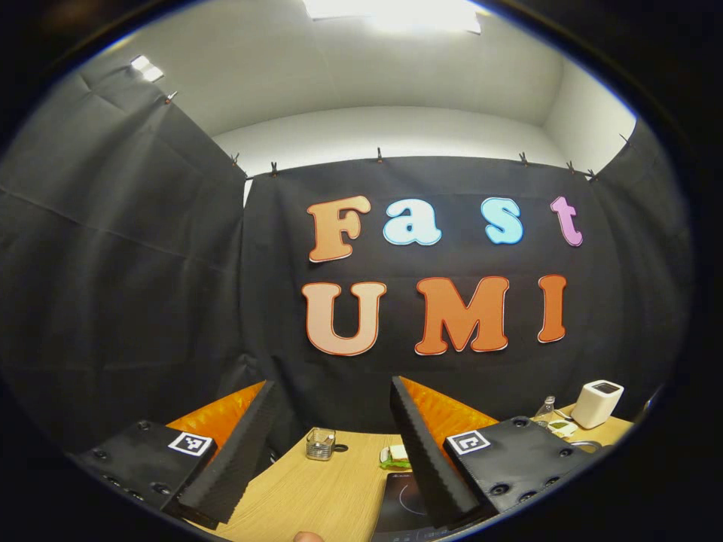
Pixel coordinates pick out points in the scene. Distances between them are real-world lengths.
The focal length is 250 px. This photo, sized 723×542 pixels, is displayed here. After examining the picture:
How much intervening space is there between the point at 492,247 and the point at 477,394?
2.109ft

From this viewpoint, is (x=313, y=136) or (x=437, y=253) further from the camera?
(x=313, y=136)

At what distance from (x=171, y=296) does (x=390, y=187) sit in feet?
3.229

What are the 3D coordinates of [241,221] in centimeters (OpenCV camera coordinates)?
(-57.5, -27.7, 104.1)

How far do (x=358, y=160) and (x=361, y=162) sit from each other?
0.080ft

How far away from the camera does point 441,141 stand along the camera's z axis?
6.154ft

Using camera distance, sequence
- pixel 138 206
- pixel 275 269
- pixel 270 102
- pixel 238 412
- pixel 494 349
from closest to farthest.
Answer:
1. pixel 238 412
2. pixel 138 206
3. pixel 494 349
4. pixel 275 269
5. pixel 270 102

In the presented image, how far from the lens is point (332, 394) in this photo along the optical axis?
2.799 feet

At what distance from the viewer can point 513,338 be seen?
2.463ft

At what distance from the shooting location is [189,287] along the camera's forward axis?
2.145ft

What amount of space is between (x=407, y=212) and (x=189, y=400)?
1.140m

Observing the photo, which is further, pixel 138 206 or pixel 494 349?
pixel 494 349

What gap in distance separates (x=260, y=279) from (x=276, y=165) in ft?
2.610

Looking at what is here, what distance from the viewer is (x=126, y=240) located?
401 mm

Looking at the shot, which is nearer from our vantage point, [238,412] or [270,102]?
[238,412]

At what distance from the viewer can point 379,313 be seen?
0.883m

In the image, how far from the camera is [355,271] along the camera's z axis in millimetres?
940

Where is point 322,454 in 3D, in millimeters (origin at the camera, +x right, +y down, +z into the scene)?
(-91, 639, 527)

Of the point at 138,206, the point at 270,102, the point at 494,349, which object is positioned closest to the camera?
the point at 138,206

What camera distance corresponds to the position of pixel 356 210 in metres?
1.009

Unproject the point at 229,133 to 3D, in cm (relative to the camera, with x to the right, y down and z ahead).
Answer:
(-169.8, -215.4, 239.1)

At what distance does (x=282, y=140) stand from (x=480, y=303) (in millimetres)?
2565

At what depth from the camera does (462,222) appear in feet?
2.970
